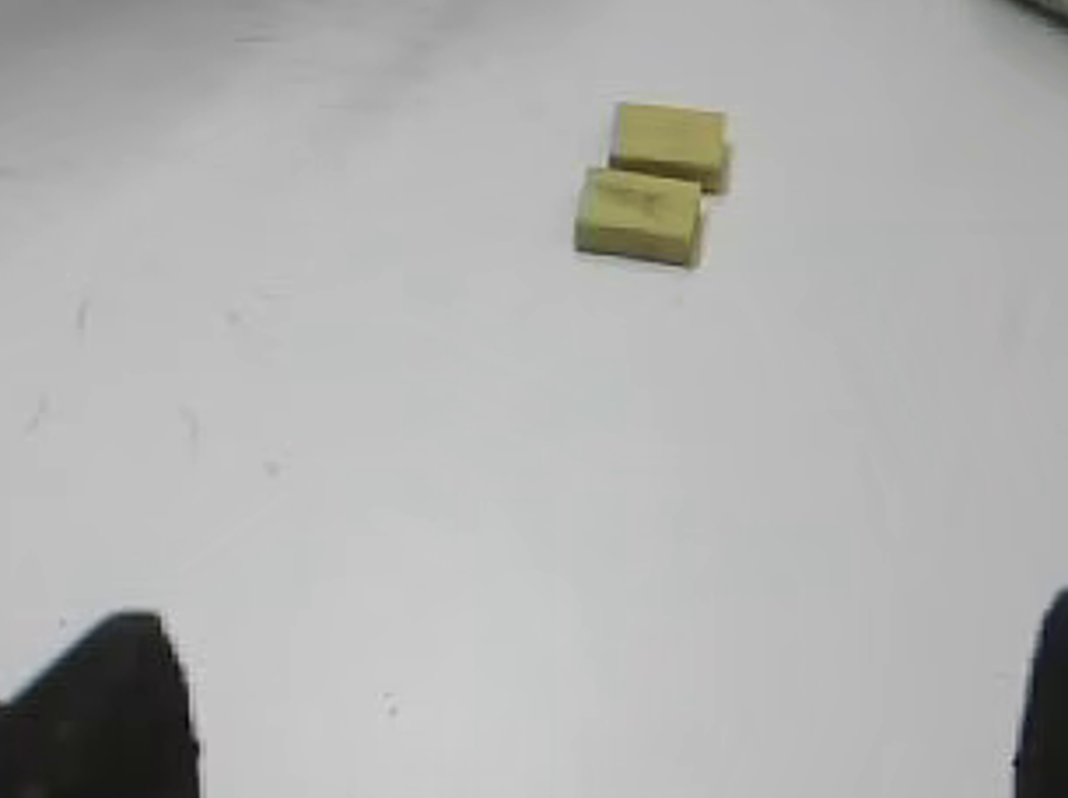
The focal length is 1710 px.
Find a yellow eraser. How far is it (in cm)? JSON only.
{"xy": [639, 215], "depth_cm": 44.3}
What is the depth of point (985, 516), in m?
0.402
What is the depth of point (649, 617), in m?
0.383
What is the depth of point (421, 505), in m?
0.399
